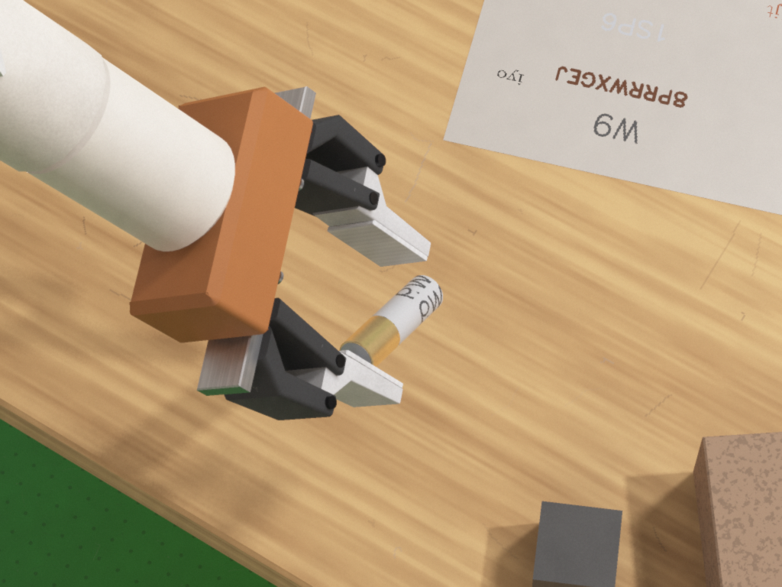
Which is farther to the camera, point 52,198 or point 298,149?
point 52,198

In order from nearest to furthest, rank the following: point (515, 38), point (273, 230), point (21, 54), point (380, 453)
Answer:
point (21, 54)
point (273, 230)
point (380, 453)
point (515, 38)

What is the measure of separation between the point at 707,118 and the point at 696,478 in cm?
16.6

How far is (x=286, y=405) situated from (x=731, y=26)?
32.3cm

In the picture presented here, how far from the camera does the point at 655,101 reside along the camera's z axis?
902mm

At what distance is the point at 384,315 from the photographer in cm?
75.0

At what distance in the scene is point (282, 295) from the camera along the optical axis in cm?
87.3

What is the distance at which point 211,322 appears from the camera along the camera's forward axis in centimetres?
67.4

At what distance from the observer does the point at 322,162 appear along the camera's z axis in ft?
2.43

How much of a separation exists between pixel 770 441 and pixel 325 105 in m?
0.25

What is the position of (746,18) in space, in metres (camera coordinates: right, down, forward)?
(0.156, -0.120, 0.917)

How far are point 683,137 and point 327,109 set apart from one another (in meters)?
0.15

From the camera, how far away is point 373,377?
72.9cm

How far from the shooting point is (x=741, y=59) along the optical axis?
35.79 inches

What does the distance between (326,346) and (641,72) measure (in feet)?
0.87

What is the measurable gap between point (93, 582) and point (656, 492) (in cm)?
92.4

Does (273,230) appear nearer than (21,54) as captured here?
No

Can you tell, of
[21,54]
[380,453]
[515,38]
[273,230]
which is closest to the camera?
[21,54]

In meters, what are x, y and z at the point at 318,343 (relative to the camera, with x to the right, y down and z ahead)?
(-0.024, 0.017, 0.703)

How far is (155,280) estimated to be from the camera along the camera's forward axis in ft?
2.22

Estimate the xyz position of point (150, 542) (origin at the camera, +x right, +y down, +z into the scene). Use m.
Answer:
(-0.193, 0.200, 1.687)

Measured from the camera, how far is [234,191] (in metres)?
0.67

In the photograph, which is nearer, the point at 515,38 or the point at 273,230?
the point at 273,230
